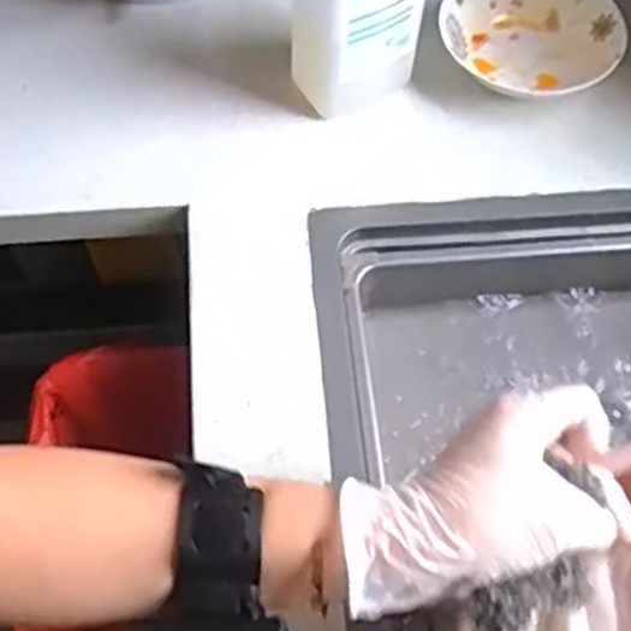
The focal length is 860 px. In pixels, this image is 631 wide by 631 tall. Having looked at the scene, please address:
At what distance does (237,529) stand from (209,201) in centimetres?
34.1

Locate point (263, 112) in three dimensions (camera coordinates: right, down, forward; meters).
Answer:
(-0.043, -0.169, 0.700)

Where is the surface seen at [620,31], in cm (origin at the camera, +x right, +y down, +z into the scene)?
(24.1, -22.6, 68.3)

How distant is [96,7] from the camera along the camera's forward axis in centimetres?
75.2

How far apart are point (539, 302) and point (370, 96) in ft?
0.705

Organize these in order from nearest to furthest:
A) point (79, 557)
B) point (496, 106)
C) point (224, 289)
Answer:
1. point (79, 557)
2. point (224, 289)
3. point (496, 106)

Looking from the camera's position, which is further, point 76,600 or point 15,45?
point 15,45

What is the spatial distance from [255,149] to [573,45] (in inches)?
11.11

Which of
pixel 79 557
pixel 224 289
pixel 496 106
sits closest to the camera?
pixel 79 557

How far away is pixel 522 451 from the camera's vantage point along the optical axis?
398 mm

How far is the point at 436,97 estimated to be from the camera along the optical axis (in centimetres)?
70.5

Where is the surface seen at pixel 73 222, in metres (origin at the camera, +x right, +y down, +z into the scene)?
(-0.193, -0.074, 0.671)

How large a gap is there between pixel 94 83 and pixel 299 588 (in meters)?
0.492

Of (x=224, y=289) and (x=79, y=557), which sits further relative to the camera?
(x=224, y=289)

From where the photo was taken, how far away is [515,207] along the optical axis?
67.1 cm

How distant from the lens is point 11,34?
29.20 inches

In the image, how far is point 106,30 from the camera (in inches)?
29.15

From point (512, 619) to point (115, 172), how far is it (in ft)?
1.429

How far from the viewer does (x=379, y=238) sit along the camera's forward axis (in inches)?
26.03

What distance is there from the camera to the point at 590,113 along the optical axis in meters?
0.704

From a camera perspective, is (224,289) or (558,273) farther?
(558,273)

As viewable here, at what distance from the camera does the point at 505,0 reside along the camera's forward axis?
0.729 metres

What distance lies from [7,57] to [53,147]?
4.55 inches
